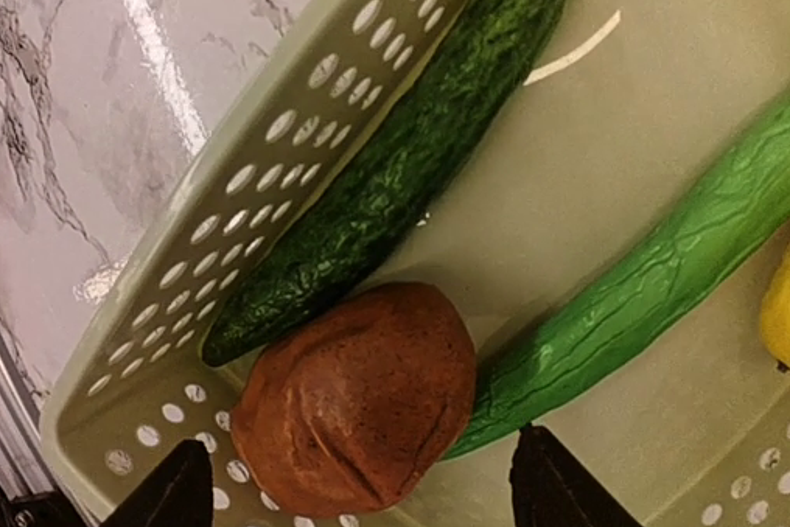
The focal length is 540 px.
Relative to the gripper, how far over to the left or right is the long green vegetable at [784, 159]?
a: 13.0cm right
b: 13.0cm left
Answer: a: 13.0cm right
If I want the jaws centered on the long green vegetable at [784, 159] vertically in the wrist view, how far up or down do I go?
a: 4.2cm up
b: 4.2cm down
Answer: a: 4.2cm up
